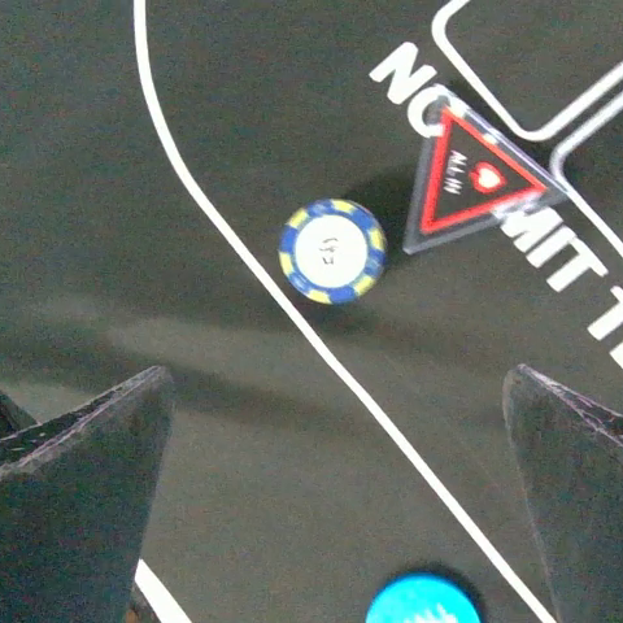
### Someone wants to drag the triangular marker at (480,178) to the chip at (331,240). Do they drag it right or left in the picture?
left

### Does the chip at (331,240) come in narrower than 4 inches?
Yes

